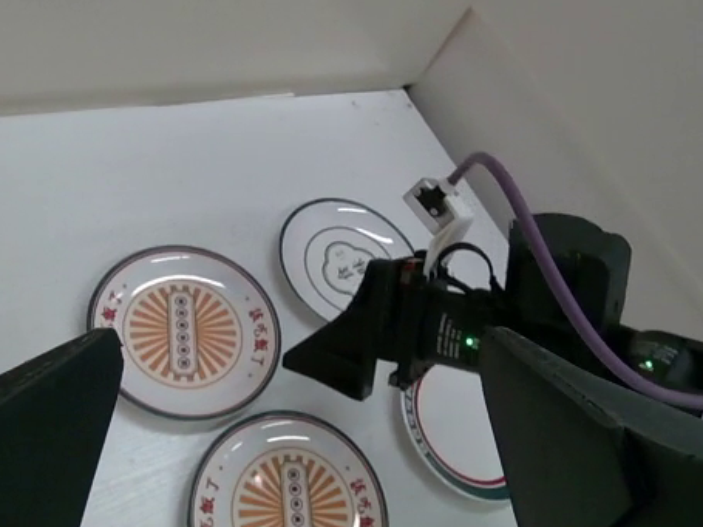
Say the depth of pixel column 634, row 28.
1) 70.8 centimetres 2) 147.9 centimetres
1
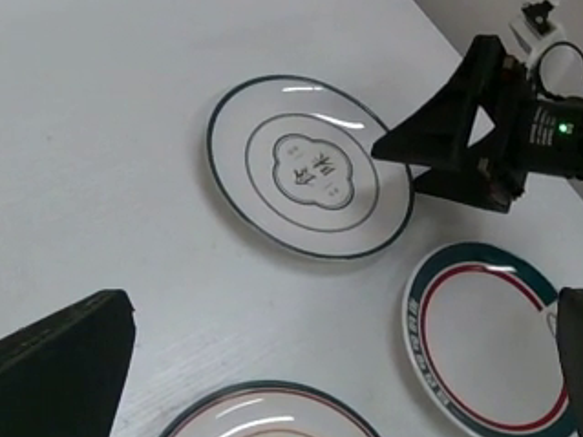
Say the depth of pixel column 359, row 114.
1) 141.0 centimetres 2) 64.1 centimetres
2
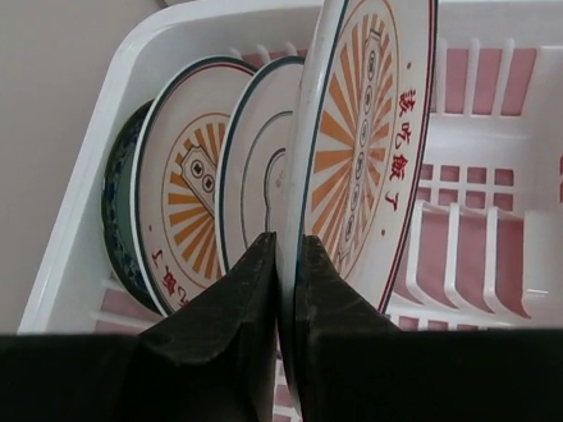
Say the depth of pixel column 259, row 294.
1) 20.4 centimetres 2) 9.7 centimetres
2
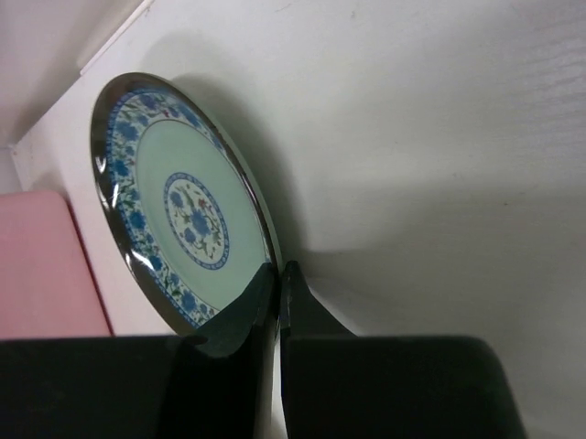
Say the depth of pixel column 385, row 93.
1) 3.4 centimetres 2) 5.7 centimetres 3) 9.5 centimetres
3
